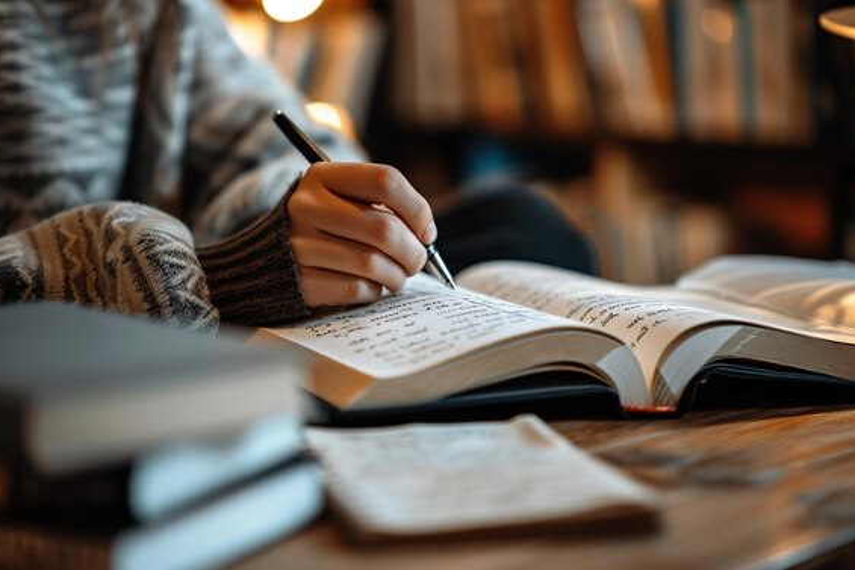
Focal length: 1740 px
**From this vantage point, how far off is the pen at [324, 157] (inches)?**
34.9 inches

